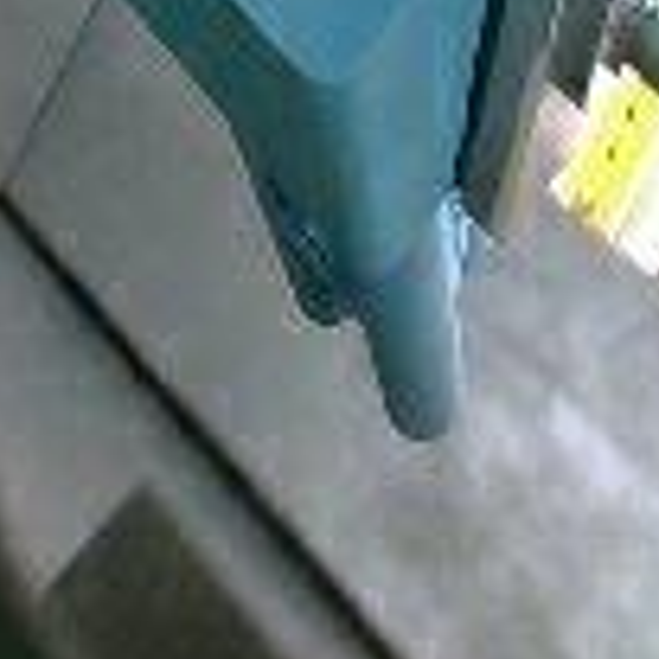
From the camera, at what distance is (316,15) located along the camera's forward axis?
103mm

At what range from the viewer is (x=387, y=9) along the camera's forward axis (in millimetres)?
102

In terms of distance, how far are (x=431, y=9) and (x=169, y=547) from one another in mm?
197

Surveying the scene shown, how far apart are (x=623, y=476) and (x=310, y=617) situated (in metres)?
0.140

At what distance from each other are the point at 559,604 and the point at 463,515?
4.4 cm

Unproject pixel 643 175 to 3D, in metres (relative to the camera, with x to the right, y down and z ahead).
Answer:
(0.172, -0.064, 0.560)

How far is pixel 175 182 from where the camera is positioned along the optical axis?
19.51 inches

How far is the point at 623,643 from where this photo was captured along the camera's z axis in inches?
15.55

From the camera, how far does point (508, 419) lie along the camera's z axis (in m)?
0.440

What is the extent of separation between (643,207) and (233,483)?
284 millimetres

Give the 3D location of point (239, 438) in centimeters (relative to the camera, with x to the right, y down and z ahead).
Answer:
(-3.8, 3.4, 42.7)

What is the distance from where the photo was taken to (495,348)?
45.7 centimetres

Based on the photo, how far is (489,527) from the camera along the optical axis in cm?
41.4

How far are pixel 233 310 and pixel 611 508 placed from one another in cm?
17.3

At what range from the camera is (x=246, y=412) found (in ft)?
1.420

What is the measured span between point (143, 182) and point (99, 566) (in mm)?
241

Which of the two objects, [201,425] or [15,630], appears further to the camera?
[201,425]

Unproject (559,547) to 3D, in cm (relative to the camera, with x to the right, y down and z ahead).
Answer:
(9.0, 6.4, 41.2)

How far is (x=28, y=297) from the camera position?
1.443ft
